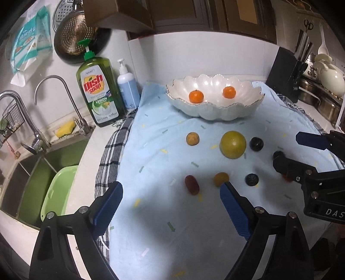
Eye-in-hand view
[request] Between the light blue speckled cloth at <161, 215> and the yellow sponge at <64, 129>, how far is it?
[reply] 53.2cm
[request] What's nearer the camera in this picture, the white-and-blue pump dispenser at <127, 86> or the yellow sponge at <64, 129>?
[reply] the white-and-blue pump dispenser
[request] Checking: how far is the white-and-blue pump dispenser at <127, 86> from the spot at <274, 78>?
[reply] 59.6cm
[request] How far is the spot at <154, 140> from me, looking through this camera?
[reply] 28.6cm
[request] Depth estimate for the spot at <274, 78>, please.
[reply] 38.7cm
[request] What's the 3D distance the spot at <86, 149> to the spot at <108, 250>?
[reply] 28.2cm
